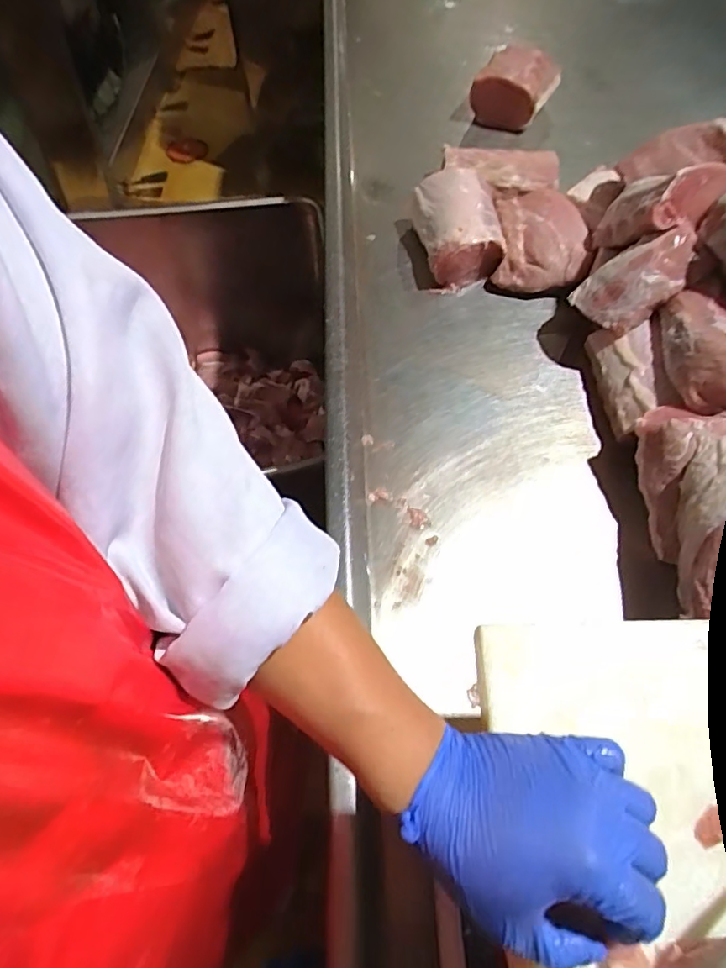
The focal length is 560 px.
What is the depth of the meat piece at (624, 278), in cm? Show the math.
Edges: (586, 318), (695, 234)
True size ≈ 16.8 cm
Apparent size = √((695 - 586)² + (318 - 234)²) = 138 px
Depth = focal length · true size / apparent size = 560 · 16.8 / 138 = 68.2 cm
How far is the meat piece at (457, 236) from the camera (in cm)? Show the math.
Edges: (438, 170), (481, 281)
True size ≈ 17.3 cm
Apparent size = √((481 - 438)² + (281 - 170)²) = 119 px
Depth = focal length · true size / apparent size = 560 · 17.3 / 119 = 81.4 cm
